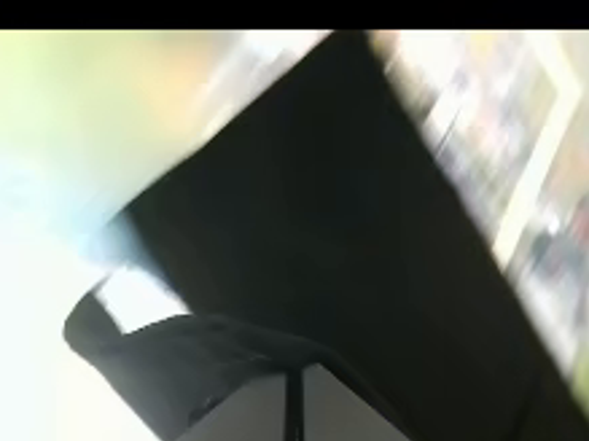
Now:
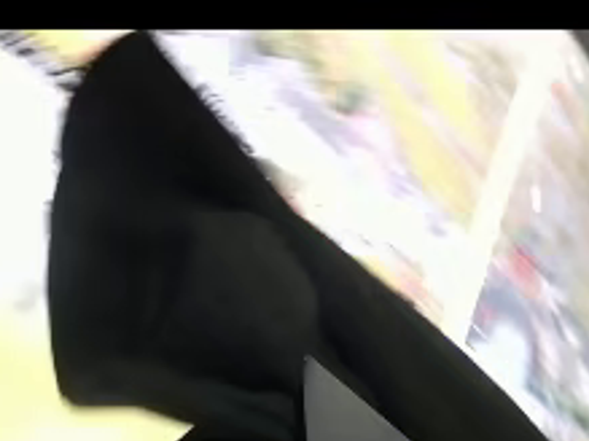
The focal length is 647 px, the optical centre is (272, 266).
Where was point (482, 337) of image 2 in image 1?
[570, 282]
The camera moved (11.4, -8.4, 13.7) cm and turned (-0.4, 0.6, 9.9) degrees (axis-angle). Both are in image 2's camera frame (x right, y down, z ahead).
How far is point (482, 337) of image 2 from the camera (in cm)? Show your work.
Match in image 1: (570, 282)
Lens distortion: small
Corrected for the turn = (570, 282) rotated by (0.4, -0.6, -9.9) degrees = (560, 227)
Disparity in y = 227 - 337 = -110 px
Pixels from centre = 227 - 266 = -39 px
Depth = (focal length * move down - pixels from centre * move ahead) / disparity = (647 * (-8.4) - (-39) * 13.7) / (-110) = (-5434.8 - (-534.3)) / (-110) = -4900.5 / (-110) = 44.5 cm
